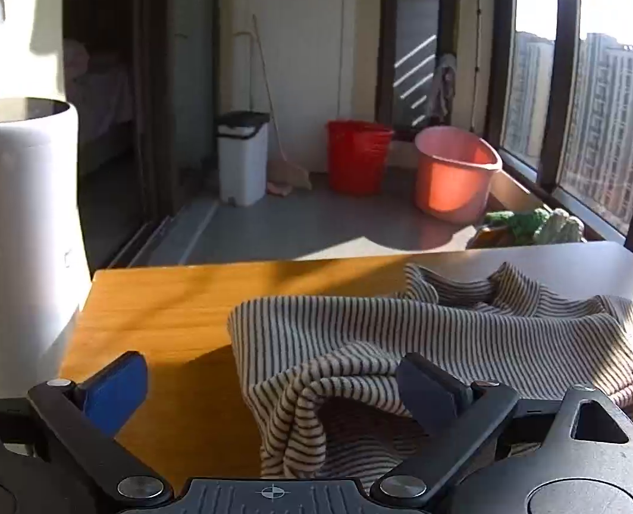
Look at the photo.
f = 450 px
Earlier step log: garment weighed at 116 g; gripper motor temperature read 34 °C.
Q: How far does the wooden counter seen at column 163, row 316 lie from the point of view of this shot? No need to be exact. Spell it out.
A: Twelve inches.
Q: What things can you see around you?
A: I can see a striped garment, a wooden table, a tall white cylindrical object, a white bin with a dark top, a broom, a red bucket, a pinkish-orange tub, some greenery and windows.
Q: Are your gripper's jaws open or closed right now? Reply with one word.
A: Open
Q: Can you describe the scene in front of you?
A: My open gripper is facing a wooden surface with a striped piece of clothing lying crumpled on it. Behind it is a sunlit, enclosed balcony-like area with a white bin, a broom, and a red and a pinkish-orange container on the floor. Tall buildings are visible through the windows on the right.
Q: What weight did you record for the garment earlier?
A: I recorded the garment's weight as 116 g.
